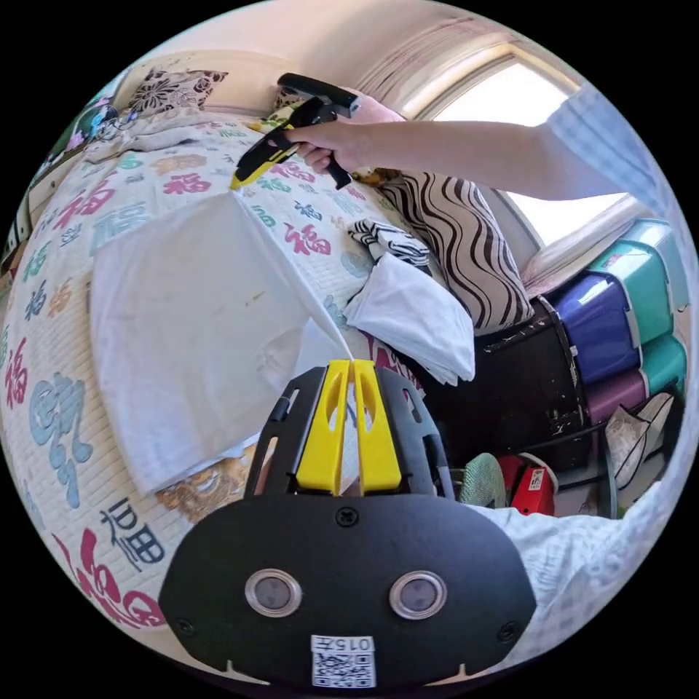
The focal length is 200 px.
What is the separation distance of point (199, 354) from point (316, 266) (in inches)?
10.99

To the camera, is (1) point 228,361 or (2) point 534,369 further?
(2) point 534,369

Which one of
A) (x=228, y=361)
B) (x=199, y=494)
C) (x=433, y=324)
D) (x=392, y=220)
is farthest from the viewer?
(x=392, y=220)

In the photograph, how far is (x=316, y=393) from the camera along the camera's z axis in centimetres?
9.5

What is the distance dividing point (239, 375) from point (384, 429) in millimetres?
220

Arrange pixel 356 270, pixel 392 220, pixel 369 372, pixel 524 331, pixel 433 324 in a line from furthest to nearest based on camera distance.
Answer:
pixel 392 220, pixel 524 331, pixel 356 270, pixel 433 324, pixel 369 372

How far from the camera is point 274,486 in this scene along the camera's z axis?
5.7 cm

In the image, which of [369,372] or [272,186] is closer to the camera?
[369,372]

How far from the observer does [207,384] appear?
20.6 centimetres

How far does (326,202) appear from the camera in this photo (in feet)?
1.735

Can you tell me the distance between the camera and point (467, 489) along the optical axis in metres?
0.414

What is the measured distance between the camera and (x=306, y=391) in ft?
0.314

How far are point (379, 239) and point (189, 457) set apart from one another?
1.833ft

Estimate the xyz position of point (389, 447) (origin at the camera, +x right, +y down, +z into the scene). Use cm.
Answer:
(1.4, 3.4, 7.1)

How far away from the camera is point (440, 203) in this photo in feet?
2.282

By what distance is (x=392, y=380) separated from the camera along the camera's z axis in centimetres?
10.3

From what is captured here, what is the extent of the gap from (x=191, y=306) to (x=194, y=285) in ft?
0.124

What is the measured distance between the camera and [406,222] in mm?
921

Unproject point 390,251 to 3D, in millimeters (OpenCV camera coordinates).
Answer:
(95, -260, 463)

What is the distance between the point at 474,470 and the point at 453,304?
45.2 centimetres

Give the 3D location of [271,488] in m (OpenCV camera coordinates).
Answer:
(-0.027, 0.044, 0.056)

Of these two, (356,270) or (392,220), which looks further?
(392,220)

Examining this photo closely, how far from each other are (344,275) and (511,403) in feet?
2.766
